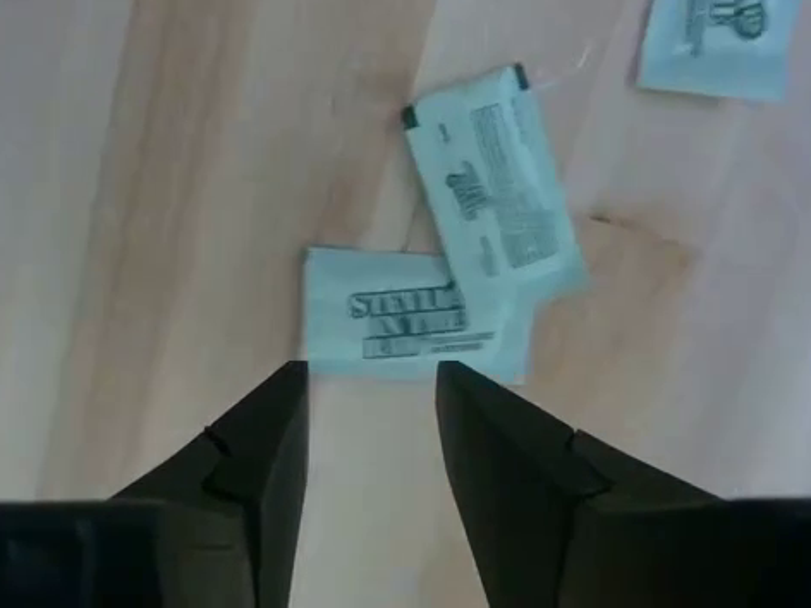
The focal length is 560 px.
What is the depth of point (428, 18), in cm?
14.6
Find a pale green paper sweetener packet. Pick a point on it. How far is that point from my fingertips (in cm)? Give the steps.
Where the fingertips would meet: at (384, 395), depth ≈ 10.9 cm
Pale green paper sweetener packet: at (475, 127), depth ≈ 14.9 cm
Ahead = object depth − fingertip depth = 14.9 − 10.9 = 4.0 cm
Right of the fingertips ≈ 2.8 cm
Down from the fingertips ≈ -6.4 cm
Total distance = √(ahead² + right² + down²) = √(4.0² + 2.8² + (-6.4)²) = 8.0 cm
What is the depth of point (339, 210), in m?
0.153
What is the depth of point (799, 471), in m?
0.159
